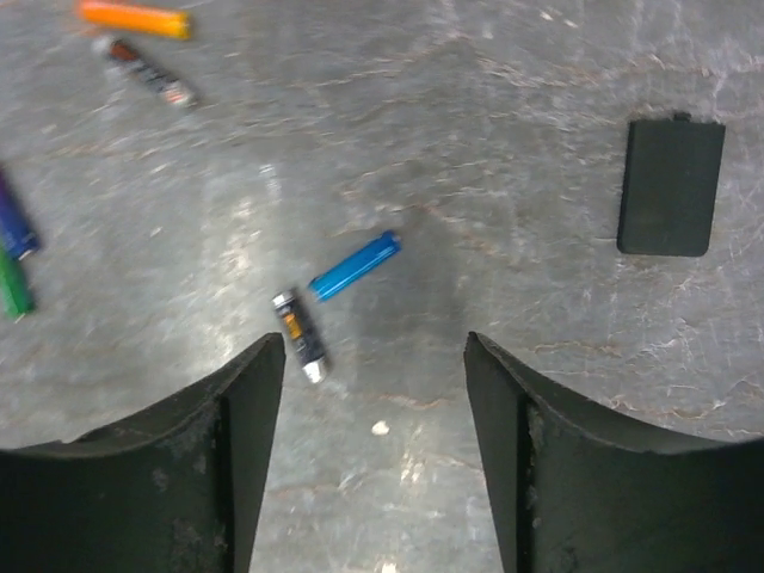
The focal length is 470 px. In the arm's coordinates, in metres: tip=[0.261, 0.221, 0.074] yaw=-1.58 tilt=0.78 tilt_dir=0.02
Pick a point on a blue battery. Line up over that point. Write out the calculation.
Blue battery: at (386, 245)
Where the gripper would land: (378, 313)
Offset right in the picture ≈ 0.004 m
Offset up in the picture ≈ 0.030 m
Picture right, in the arm's axes = (cos(yaw), sin(yaw)) = (cos(-1.58), sin(-1.58)) = (-0.009, -1.000)
Picture up, in the arm's axes = (-sin(yaw), cos(yaw)) = (1.000, -0.009)
Move = offset right * picture right + offset up * picture up = 0.004 * (-0.009, -1.000) + 0.030 * (1.000, -0.009) = (0.030, -0.004) m
Target = tip + move = (0.261, 0.221) + (0.030, -0.004) = (0.291, 0.217) m
Distance to move = sqrt(0.030^2 + (-0.004)^2) = 0.030 m
Lined up to begin with (within 0.02 m)? 0.030 >= 0.02, so no
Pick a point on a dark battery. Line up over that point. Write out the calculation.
Dark battery: at (301, 328)
Where the gripper would land: (378, 313)
Offset right in the picture ≈ -0.034 m
Offset up in the picture ≈ -0.005 m
Picture right, in the arm's axes = (cos(yaw), sin(yaw)) = (cos(-1.58), sin(-1.58)) = (-0.009, -1.000)
Picture up, in the arm's axes = (-sin(yaw), cos(yaw)) = (1.000, -0.009)
Move = offset right * picture right + offset up * picture up = -0.034 * (-0.009, -1.000) + (-0.005) * (1.000, -0.009) = (-0.005, 0.034) m
Target = tip + move = (0.261, 0.221) + (-0.005, 0.034) = (0.256, 0.255) m
Distance to move = sqrt((-0.005)^2 + 0.034^2) = 0.034 m
Lined up to begin with (within 0.02 m)? 0.034 >= 0.02, so no
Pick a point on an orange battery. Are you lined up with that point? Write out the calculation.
Orange battery: at (165, 18)
Where the gripper would land: (378, 313)
Offset right in the picture ≈ -0.084 m
Offset up in the picture ≈ 0.122 m
Picture right, in the arm's axes = (cos(yaw), sin(yaw)) = (cos(-1.58), sin(-1.58)) = (-0.009, -1.000)
Picture up, in the arm's axes = (-sin(yaw), cos(yaw)) = (1.000, -0.009)
Move = offset right * picture right + offset up * picture up = -0.084 * (-0.009, -1.000) + 0.122 * (1.000, -0.009) = (0.123, 0.083) m
Target = tip + move = (0.261, 0.221) + (0.123, 0.083) = (0.384, 0.304) m
Distance to move = sqrt(0.123^2 + 0.083^2) = 0.148 m
Lined up (within 0.02 m)? 0.148 >= 0.02, so no
